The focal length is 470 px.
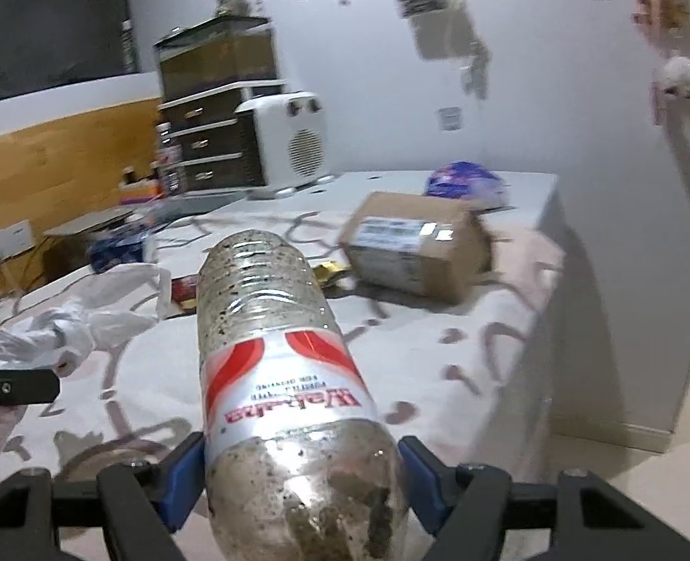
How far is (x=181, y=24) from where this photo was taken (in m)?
1.378

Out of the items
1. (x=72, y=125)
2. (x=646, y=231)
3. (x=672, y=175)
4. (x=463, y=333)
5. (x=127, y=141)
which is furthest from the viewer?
(x=127, y=141)

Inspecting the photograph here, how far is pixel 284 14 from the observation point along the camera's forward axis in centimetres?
121.9

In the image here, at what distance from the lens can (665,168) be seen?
88.2 cm

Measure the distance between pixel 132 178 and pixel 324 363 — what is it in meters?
1.553

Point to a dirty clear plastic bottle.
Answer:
[279,344]

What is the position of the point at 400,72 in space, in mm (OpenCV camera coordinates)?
(151, -544, 1136)

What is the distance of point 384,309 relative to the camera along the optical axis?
0.437m

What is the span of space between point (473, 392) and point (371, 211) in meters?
0.237

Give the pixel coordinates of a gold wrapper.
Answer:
(330,272)

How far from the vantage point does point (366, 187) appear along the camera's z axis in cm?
103.7

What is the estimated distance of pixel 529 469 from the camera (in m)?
0.756

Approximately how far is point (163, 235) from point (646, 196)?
3.512 ft

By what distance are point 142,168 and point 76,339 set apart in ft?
4.843

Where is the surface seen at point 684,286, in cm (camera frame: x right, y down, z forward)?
(84.6, -1.0, 94.6)

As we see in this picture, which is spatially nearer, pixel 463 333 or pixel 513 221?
pixel 463 333

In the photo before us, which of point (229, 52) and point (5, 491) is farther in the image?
point (229, 52)

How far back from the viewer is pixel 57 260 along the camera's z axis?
1249mm

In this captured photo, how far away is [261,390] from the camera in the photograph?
0.120 meters
